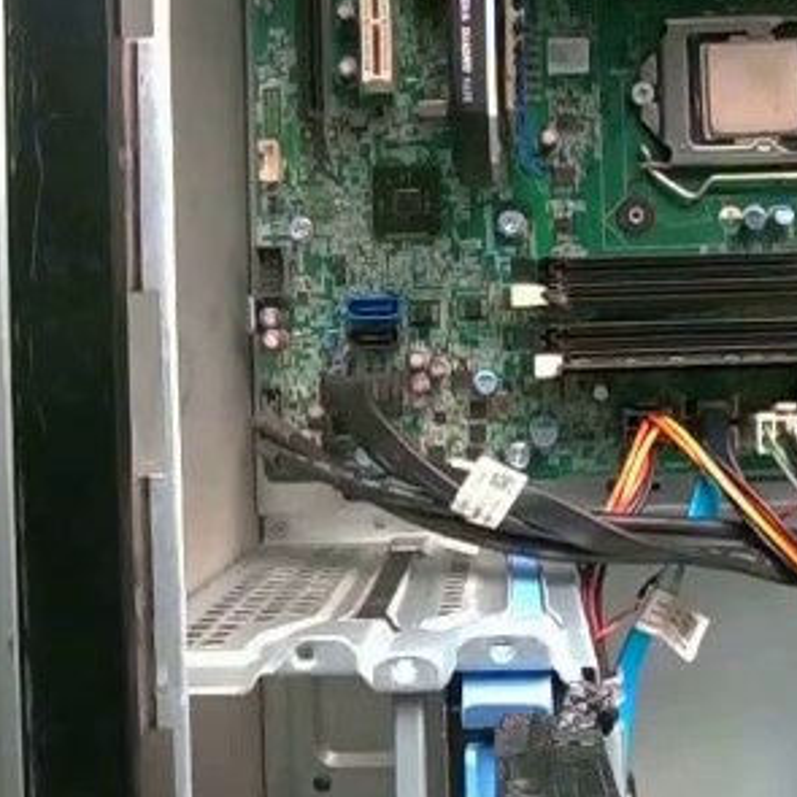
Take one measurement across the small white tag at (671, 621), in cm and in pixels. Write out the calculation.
True size ≈ 1.8 cm
Endpoints: (645, 604), (701, 642)
Size in the image = √((701 - 645)² + (642 - 604)²) = 68 px
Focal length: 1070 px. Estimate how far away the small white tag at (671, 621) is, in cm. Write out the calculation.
Distance = focal length × true size / size in the image = 1070 × 1.8 / 68 = 28.3 cm
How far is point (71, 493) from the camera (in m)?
0.18
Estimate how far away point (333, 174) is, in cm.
33.6
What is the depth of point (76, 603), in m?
0.18
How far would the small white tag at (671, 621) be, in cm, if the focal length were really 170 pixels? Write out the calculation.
Distance = focal length × true size / size in the image = 170 × 1.8 / 68 = 4.5 cm
